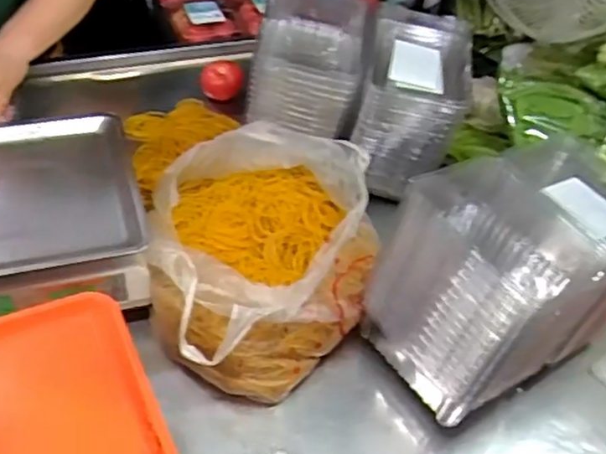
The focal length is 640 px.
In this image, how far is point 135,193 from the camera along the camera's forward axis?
715 mm

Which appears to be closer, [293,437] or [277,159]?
[293,437]

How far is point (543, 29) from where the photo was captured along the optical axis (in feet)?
3.17

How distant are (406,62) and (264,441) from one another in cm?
49.6

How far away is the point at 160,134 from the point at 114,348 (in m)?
0.45

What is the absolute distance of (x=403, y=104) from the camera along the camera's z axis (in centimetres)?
81.9

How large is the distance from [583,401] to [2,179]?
695mm

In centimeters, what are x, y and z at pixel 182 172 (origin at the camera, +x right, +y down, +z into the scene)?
(-14.5, -6.6, 76.4)

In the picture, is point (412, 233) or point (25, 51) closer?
point (412, 233)

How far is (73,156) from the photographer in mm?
752

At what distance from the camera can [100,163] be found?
2.433 feet

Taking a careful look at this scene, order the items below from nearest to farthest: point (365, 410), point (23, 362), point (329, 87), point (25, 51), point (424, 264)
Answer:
point (23, 362), point (424, 264), point (365, 410), point (329, 87), point (25, 51)

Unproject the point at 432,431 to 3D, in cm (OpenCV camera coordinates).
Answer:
(13.5, 21.5, 66.6)

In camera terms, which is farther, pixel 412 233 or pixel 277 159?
pixel 277 159

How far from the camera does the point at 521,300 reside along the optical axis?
0.53m

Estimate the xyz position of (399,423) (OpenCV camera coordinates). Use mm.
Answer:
(103, 210, 679)

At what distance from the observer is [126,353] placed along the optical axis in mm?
564

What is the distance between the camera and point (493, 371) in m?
0.58

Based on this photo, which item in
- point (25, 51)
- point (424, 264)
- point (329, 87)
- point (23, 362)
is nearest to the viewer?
point (23, 362)

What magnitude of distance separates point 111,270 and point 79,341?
0.12m

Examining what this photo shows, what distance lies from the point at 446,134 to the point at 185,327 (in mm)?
421

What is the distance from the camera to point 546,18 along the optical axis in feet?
3.15

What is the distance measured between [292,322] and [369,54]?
0.38 m
